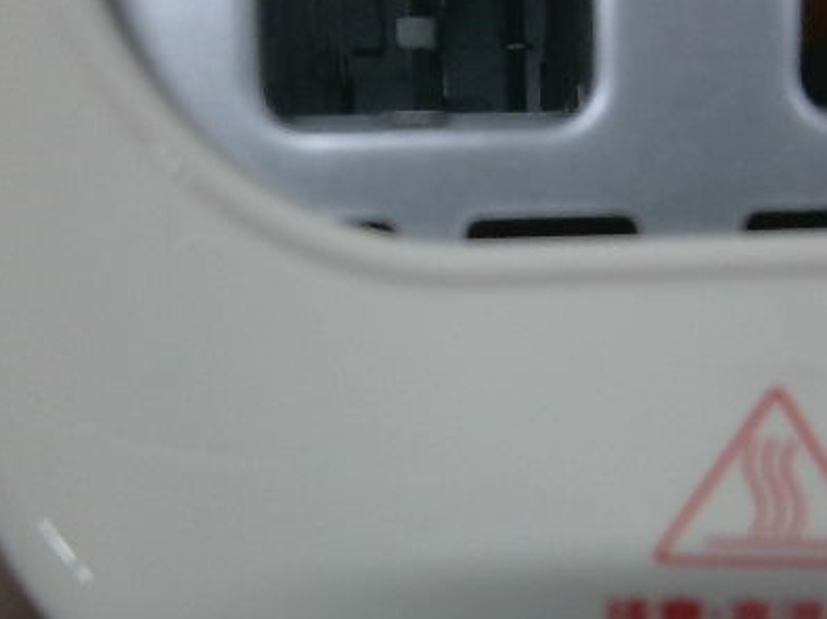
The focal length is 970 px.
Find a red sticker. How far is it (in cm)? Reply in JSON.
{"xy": [769, 479], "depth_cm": 7.4}
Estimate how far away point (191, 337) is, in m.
0.073
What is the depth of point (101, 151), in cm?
7.1
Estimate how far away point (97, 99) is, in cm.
7.0
